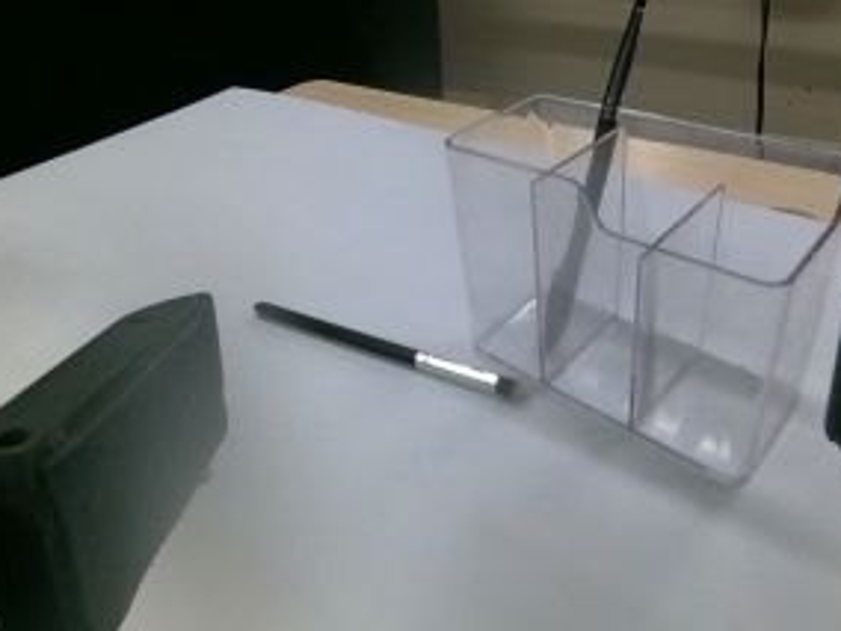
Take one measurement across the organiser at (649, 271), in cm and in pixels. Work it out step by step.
Physical span ≈ 11.2 cm
Edges: (589, 405), (662, 118)
Apparent span = √((662 - 589)² + (405 - 118)²) = 296 px
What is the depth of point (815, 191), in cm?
20.8
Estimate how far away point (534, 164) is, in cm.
27.4
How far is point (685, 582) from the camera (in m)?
0.20
